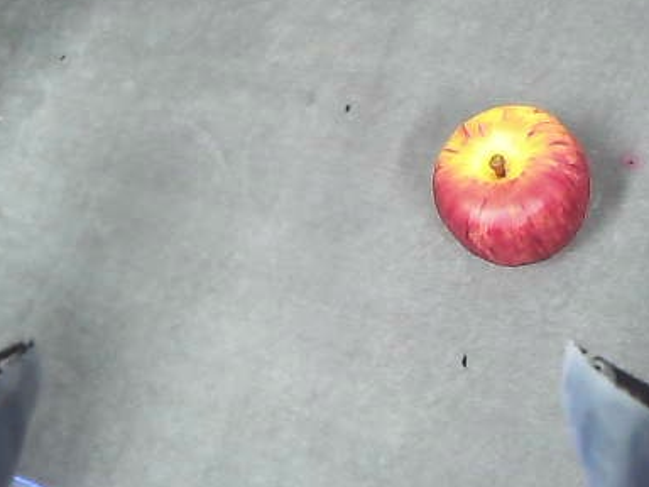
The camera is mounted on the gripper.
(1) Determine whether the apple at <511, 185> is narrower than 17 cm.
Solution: Yes.
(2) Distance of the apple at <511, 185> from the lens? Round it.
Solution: Approx. 34 cm.
